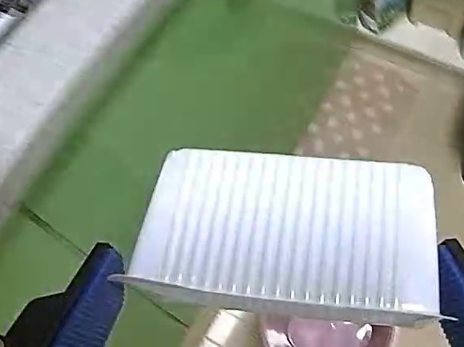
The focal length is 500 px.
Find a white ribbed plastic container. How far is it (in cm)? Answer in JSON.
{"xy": [301, 236], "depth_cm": 10.8}
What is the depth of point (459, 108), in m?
1.221
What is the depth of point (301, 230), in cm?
10.8
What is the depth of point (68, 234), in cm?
43.0
